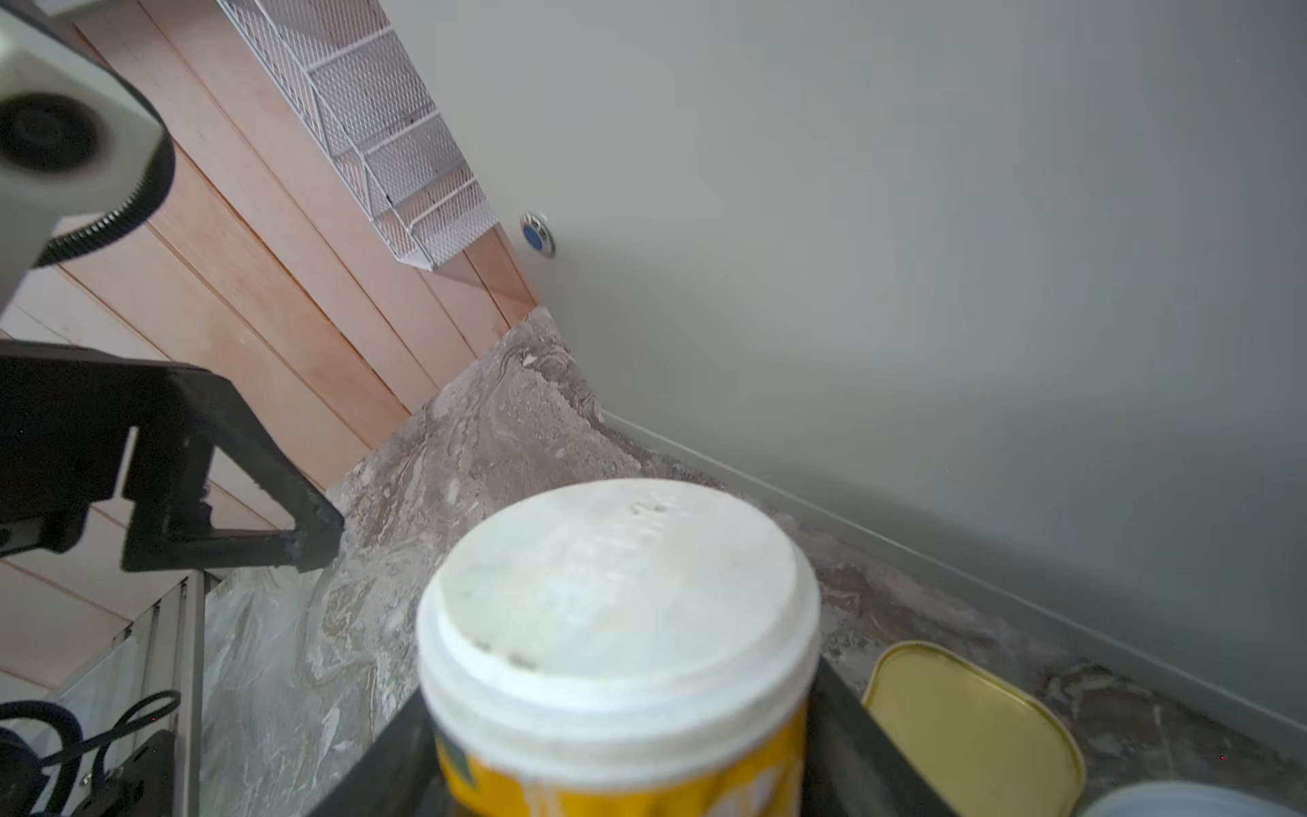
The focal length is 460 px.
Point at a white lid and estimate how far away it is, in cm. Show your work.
Location: (623, 614)
Endpoints: (418, 644), (817, 623)
Size in the image = sqrt((817 - 418)^2 + (644 - 623)^2) = 400 px
Physical size ≈ 5.4 cm
Depth = focal length * physical size / size in the image = 460 * 5.4 / 400 = 6.2 cm
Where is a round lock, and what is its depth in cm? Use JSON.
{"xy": [538, 233], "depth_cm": 26.1}
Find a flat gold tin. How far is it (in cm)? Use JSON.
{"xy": [969, 715], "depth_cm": 14.8}
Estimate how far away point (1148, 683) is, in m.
0.17
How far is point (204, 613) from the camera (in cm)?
45.1
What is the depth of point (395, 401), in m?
0.62
